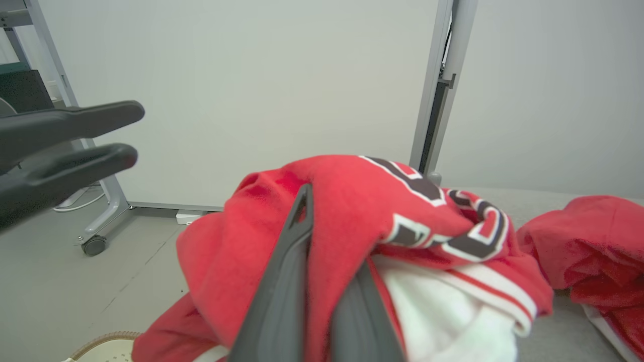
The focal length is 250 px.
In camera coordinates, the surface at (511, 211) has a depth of 34.6cm.
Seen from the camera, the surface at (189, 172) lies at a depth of 77.2cm.
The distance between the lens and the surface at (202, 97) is 64.6cm.
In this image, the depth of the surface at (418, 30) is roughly 52.4cm.
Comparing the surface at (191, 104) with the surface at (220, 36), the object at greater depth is the surface at (191, 104).
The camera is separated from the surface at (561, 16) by 47.4cm.
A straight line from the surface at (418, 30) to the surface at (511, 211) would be 41.4cm long.
